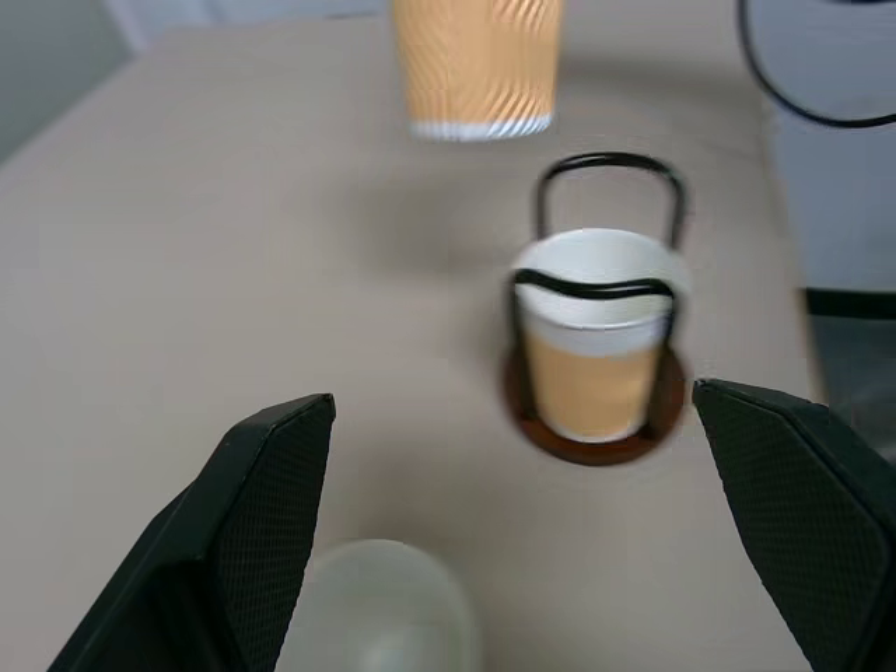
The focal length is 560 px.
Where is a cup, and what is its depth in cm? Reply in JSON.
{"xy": [567, 314], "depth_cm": 22.4}
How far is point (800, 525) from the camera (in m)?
0.072
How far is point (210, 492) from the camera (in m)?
0.067
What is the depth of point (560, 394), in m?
0.262
